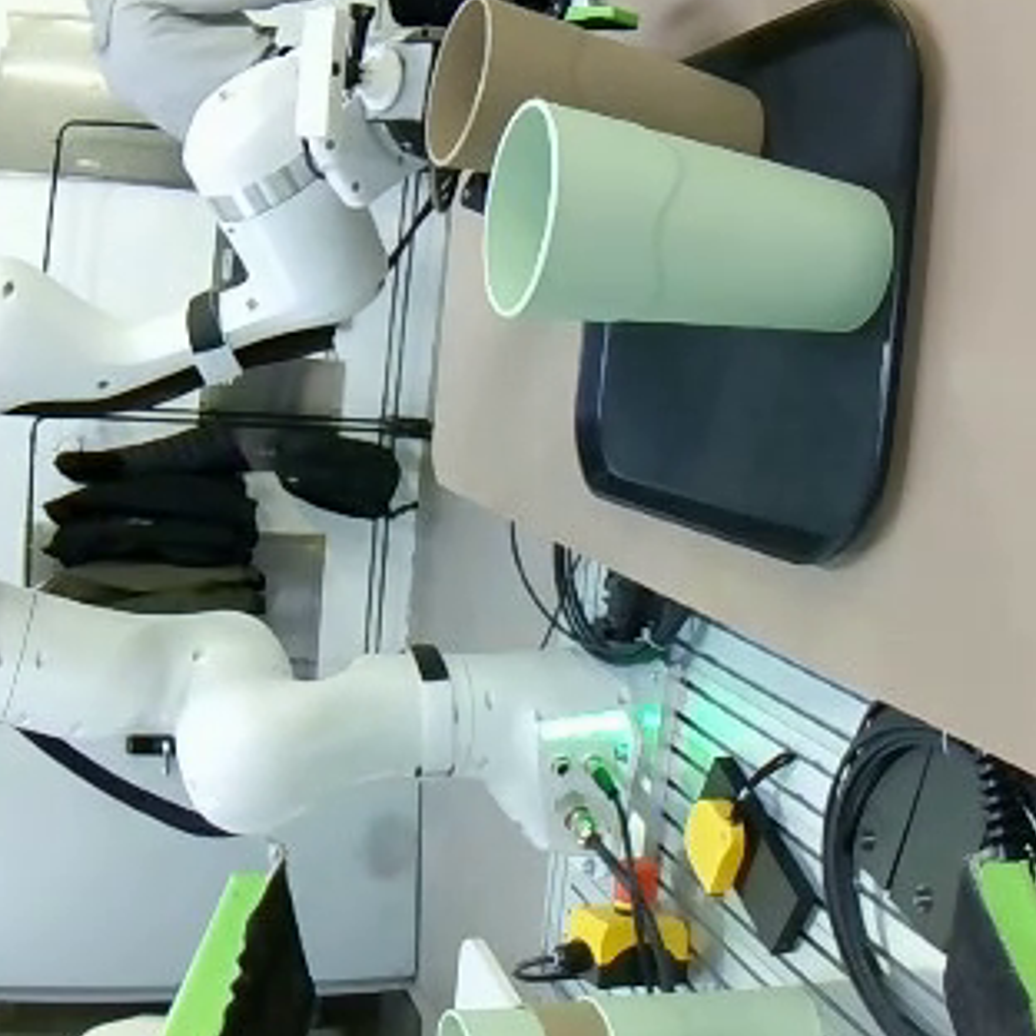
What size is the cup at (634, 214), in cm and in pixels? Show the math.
True size ≈ 17.2 cm
Opposite edges: (490, 207), (891, 227)
Size in the image = √((891 − 490)² + (227 − 207)²) = 401 px
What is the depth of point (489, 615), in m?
3.773
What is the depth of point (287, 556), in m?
4.406
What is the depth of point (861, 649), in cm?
51.3
